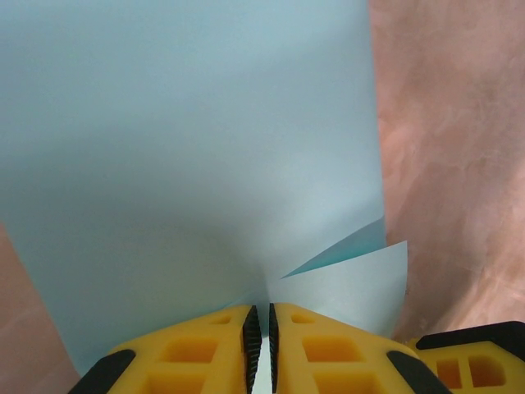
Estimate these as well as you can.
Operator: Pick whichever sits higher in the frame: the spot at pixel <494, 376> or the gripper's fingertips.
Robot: The gripper's fingertips.
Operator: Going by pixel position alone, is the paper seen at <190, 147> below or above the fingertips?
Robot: Above.
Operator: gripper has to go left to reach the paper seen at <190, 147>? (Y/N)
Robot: Y.
